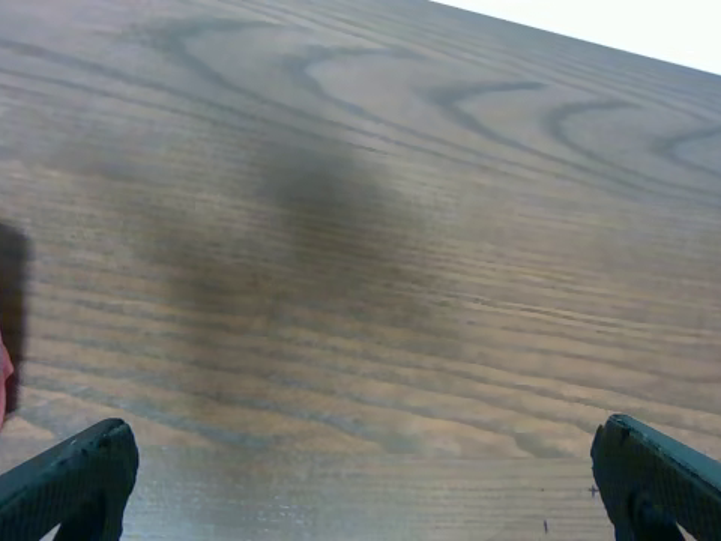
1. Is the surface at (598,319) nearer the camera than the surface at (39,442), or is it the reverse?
the surface at (39,442)
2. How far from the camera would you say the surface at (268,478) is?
24.4 centimetres
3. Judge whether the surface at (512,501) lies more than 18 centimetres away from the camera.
yes
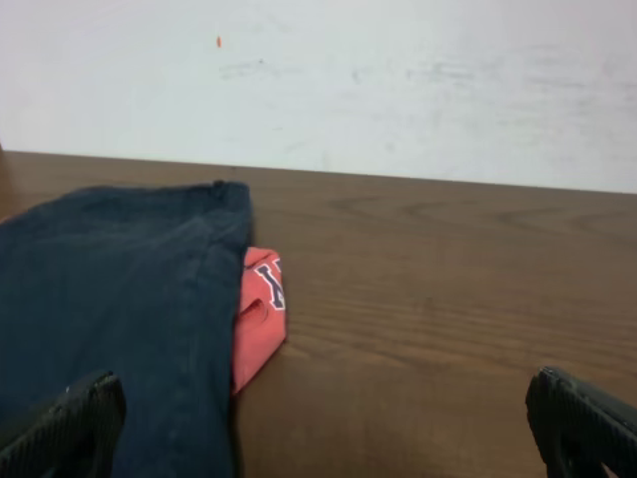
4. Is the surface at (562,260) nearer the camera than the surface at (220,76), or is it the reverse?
the surface at (562,260)
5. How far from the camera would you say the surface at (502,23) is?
49.9 centimetres
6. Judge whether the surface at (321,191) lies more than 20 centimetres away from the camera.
yes
